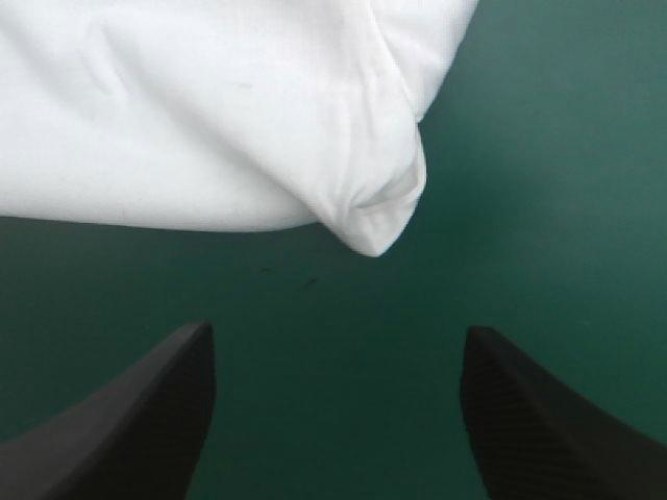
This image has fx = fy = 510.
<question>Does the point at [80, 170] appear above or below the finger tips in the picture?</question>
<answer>above</answer>
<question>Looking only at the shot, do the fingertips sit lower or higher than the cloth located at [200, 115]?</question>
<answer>lower</answer>
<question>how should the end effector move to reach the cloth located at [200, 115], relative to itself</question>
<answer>4.8cm to the left, 4.6cm up, 8.1cm forward</answer>
